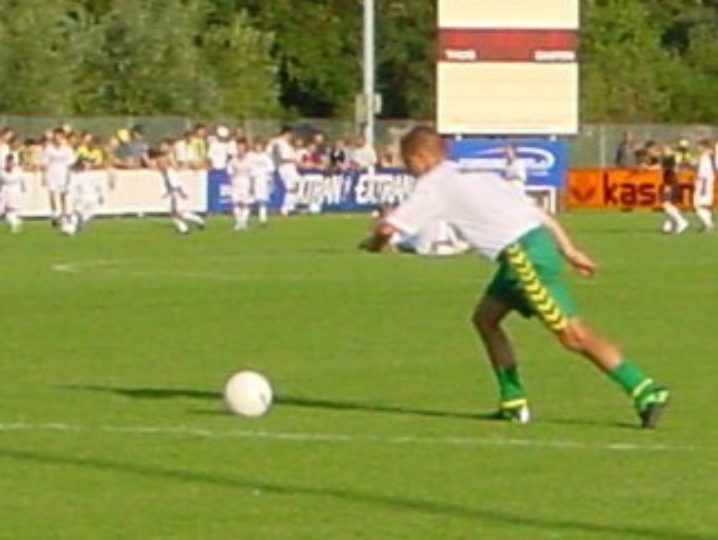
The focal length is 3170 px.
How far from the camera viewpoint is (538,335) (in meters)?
27.1

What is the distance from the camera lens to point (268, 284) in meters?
35.6

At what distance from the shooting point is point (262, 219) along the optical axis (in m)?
60.0

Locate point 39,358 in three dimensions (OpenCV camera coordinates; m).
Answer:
(-2.43, 0.67, 24.12)

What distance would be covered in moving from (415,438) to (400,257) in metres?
26.5

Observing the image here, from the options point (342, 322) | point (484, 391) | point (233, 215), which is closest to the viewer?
point (484, 391)

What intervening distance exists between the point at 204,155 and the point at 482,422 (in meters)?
47.4

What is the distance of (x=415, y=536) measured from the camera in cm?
1349

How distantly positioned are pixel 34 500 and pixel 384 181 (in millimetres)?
53456

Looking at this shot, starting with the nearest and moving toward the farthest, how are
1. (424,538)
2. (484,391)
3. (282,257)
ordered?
(424,538) → (484,391) → (282,257)

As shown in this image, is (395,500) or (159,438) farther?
(159,438)

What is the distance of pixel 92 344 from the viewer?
25680 millimetres

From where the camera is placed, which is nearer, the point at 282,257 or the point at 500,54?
the point at 282,257

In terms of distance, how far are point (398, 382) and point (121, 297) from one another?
11.8m

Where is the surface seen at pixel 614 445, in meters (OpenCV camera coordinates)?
(1.39, 0.96, 17.30)

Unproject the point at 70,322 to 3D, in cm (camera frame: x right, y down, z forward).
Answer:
(-261, 47, 2868)

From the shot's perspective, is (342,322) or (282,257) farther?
(282,257)

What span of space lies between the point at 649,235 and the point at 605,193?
17854 mm

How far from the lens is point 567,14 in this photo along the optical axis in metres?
62.3

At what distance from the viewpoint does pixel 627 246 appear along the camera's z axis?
48.3 m

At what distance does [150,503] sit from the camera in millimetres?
14703

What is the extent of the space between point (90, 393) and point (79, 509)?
638 cm

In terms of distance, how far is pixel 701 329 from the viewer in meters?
27.4
